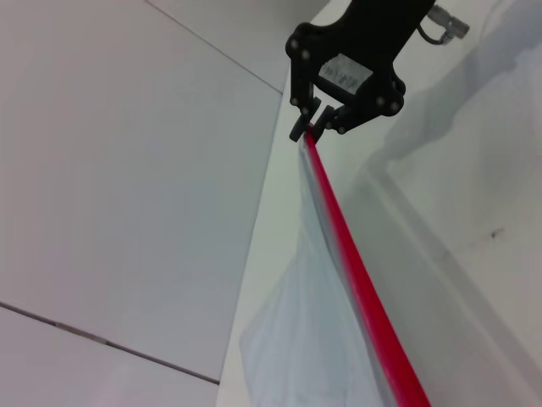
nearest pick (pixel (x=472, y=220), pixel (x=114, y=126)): Pixel (x=472, y=220).
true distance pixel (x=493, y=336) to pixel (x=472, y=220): 6.9cm.
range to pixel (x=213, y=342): 48.8cm.
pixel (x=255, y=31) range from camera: 67.5cm.
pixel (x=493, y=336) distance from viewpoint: 24.1cm.
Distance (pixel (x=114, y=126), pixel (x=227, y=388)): 27.0cm.
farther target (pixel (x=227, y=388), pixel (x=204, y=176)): Pixel (x=204, y=176).
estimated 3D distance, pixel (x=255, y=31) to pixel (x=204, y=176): 23.8cm.
